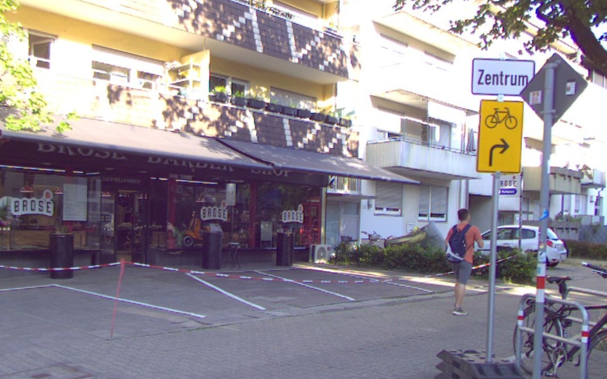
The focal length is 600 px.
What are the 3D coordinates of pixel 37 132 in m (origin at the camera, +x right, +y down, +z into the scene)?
(-4.48, -0.96, 9.74)

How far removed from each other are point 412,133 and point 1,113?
728 inches

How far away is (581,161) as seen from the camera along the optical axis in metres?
37.5

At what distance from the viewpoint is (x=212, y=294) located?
10999mm

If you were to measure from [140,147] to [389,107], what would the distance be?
597 inches

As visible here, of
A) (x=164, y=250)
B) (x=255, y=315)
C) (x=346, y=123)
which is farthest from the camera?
(x=346, y=123)

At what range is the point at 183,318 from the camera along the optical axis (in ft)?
27.9

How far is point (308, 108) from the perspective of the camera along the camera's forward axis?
18615mm

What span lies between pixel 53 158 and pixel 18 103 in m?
4.03

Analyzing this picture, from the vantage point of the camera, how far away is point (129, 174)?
52.6 ft

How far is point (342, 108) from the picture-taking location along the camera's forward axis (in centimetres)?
2101

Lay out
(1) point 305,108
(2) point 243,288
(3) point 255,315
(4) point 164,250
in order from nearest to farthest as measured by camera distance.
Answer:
(3) point 255,315 < (2) point 243,288 < (4) point 164,250 < (1) point 305,108

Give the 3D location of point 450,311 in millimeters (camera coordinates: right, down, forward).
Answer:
(2390, 1956, 10395)

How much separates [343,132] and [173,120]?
6852 mm

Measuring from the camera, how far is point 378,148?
76.7 feet

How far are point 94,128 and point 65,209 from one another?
2.99 m

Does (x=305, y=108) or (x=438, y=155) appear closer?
(x=305, y=108)

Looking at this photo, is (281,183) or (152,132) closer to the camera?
(152,132)

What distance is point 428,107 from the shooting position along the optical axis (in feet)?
88.5

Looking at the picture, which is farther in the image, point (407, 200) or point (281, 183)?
point (407, 200)

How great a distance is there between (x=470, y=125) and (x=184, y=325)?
24.2 m

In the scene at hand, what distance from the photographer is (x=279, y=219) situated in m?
20.2

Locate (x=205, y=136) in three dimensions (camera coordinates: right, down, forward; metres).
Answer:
(-2.44, -1.29, 14.98)
